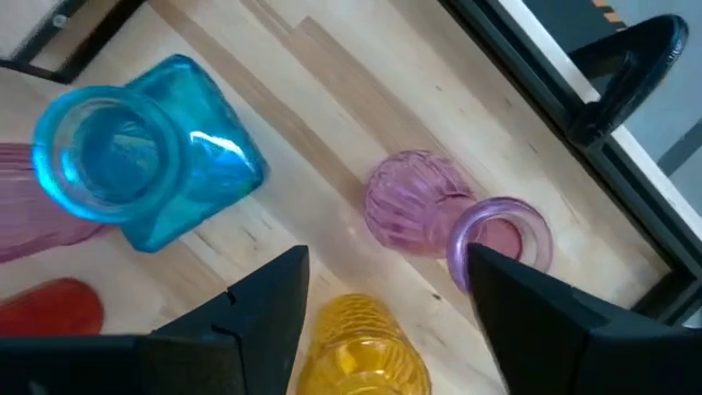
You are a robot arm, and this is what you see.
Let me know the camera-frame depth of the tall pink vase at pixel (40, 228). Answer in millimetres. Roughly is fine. Close to 170 mm.
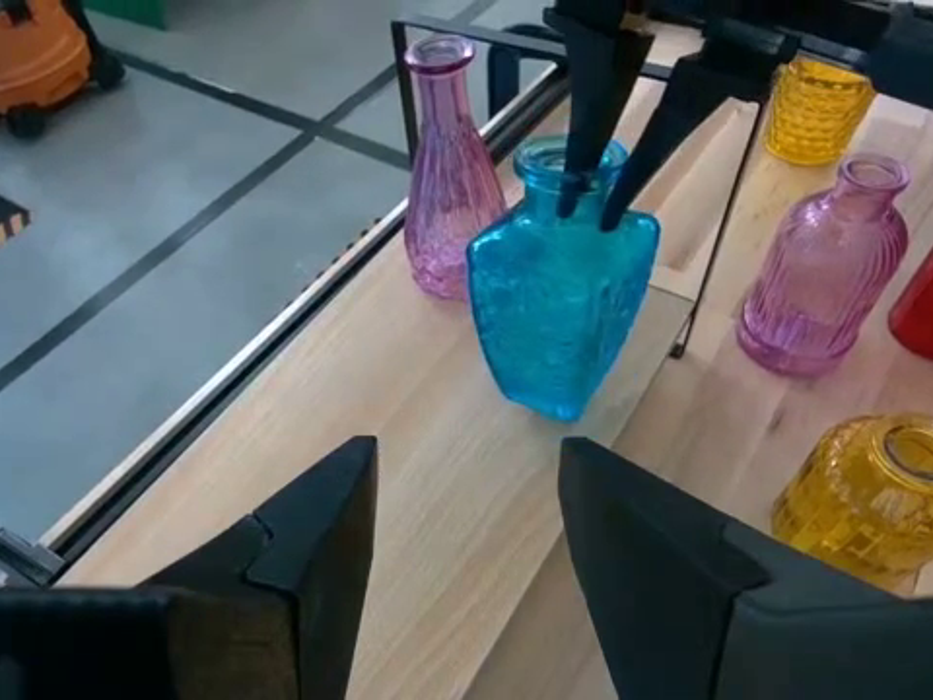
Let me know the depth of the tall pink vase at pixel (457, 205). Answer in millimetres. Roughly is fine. Close to 353 mm.
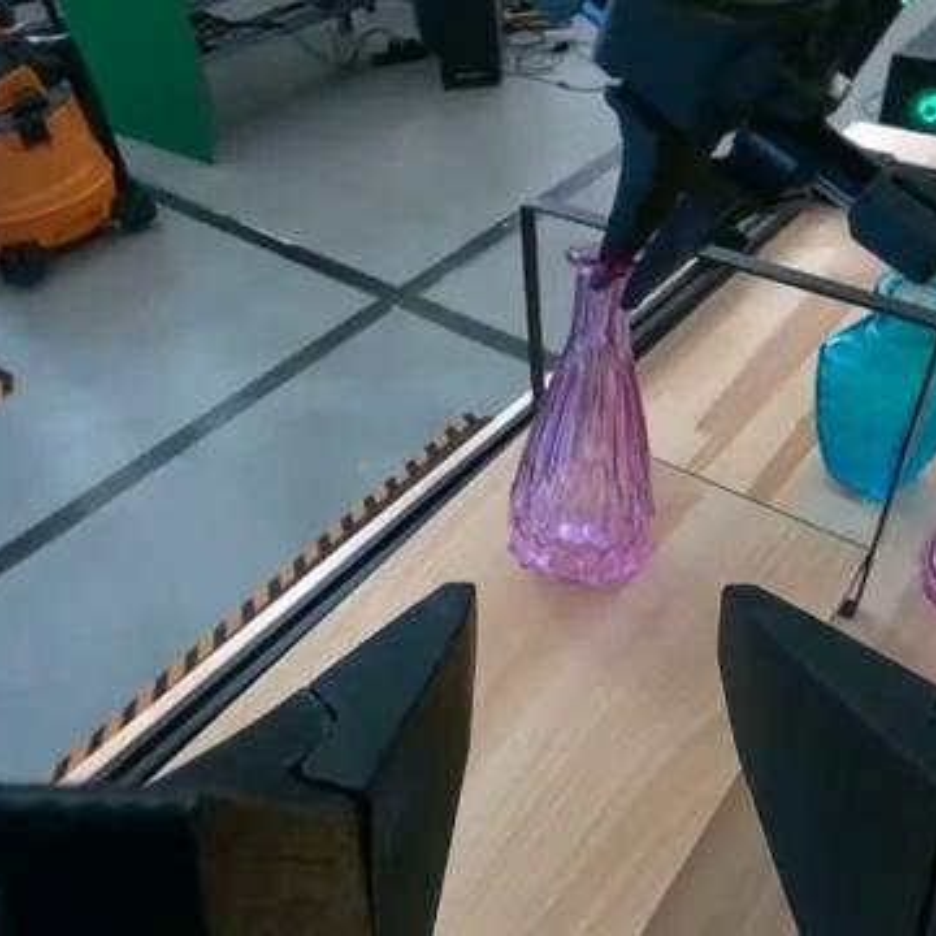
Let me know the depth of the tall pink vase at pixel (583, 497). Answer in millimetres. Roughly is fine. Close to 386 mm.
